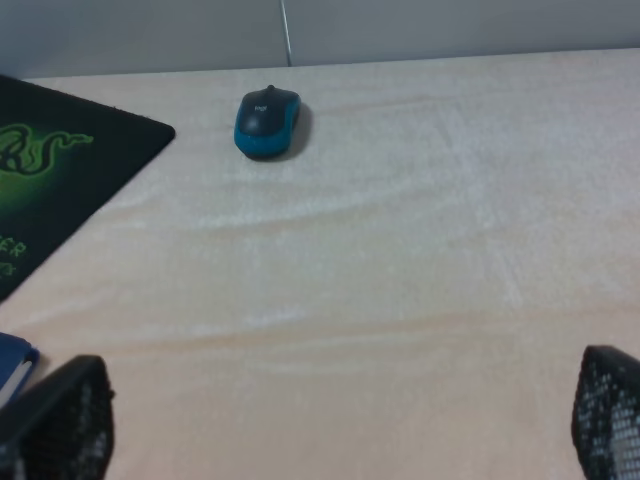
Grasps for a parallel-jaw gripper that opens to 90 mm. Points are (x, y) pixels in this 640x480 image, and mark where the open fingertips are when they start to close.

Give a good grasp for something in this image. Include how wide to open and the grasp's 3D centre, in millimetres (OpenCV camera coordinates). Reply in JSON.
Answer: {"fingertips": [[232, 125], [306, 128]], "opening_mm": 74, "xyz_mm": [-46, -113, 583]}

